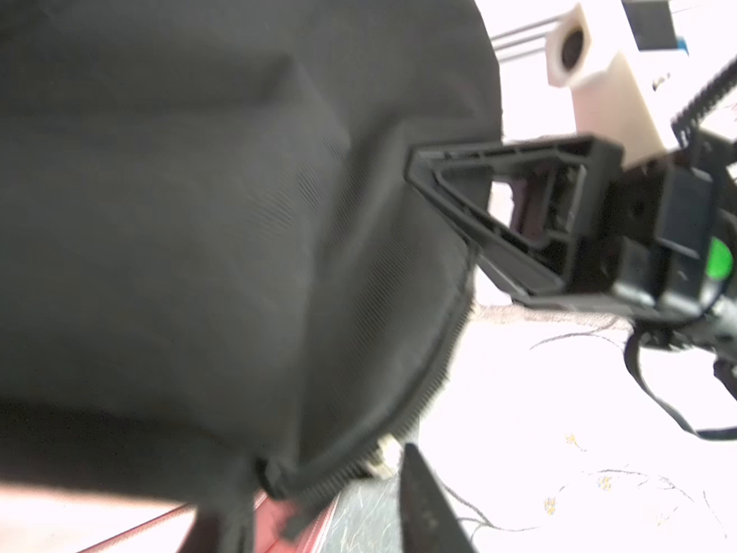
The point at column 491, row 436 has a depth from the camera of sixty-six centimetres.
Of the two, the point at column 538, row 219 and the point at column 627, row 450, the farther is the point at column 627, row 450.
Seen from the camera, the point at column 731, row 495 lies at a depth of fifty-three centimetres.
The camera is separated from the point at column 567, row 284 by fifteen centimetres.
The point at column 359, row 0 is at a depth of fifteen centimetres.
